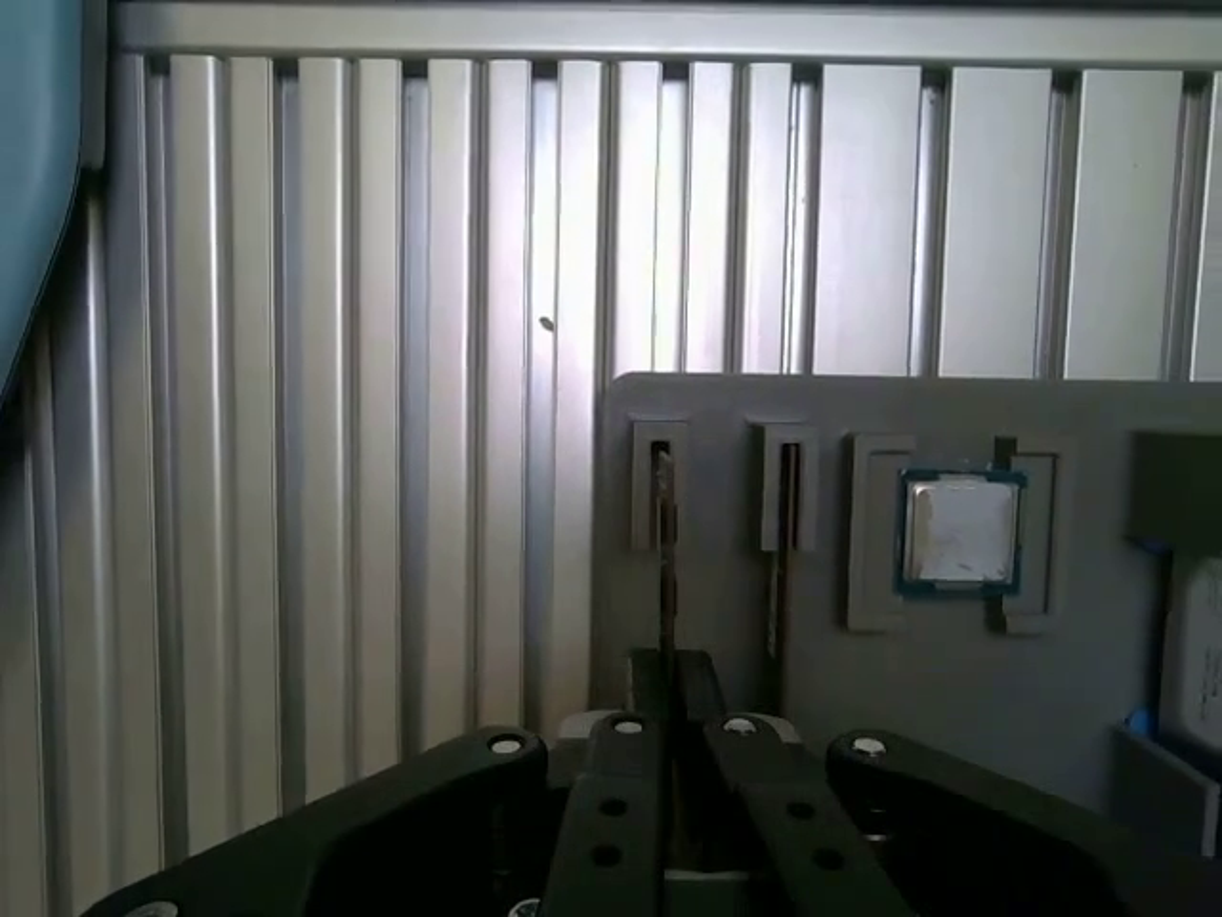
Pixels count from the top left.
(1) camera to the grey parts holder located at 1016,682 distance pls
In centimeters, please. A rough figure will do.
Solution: 23cm
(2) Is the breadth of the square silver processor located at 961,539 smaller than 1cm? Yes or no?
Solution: no
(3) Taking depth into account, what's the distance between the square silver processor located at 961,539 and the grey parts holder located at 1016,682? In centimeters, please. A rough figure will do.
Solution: 5cm
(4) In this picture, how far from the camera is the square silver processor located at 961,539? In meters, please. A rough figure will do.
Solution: 0.22m
